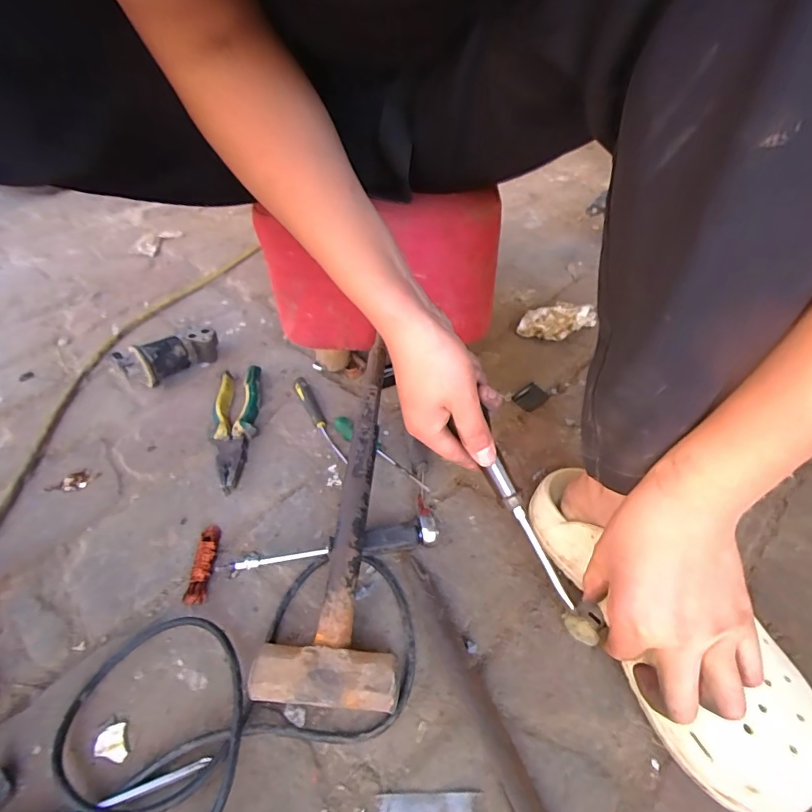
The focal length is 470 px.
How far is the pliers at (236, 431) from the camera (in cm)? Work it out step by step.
Edge pixels: (248, 367), (228, 494)
Real size across the line of sight ≈ 14.9 cm
Size in pixels = sqrt((248 - 228)^2 + (494 - 367)^2) = 129 px
Distance from the camera = focal length * real size / size in pixels = 470 * 14.9 / 129 = 54.3 cm
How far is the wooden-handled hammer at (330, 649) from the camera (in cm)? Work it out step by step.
Edge pixels: (377, 337), (377, 712)
Real size across the line of sight ≈ 32.6 cm
Size in pixels = 712 - 337 = 375 px
Distance from the camera = focal length * real size / size in pixels = 470 * 32.6 / 375 = 40.9 cm
